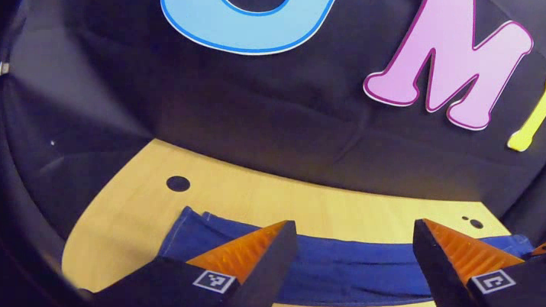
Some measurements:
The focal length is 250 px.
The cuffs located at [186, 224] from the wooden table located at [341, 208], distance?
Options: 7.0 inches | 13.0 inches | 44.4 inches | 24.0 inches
13.0 inches

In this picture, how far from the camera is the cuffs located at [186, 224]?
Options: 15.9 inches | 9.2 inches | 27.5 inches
15.9 inches

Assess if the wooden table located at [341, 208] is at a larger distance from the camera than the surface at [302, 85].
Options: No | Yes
Yes

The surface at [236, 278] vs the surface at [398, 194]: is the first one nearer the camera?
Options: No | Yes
Yes

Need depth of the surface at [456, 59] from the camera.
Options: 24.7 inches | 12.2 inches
12.2 inches

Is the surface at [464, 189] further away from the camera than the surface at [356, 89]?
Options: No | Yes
Yes

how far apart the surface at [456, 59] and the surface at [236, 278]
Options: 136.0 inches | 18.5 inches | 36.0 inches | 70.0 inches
18.5 inches

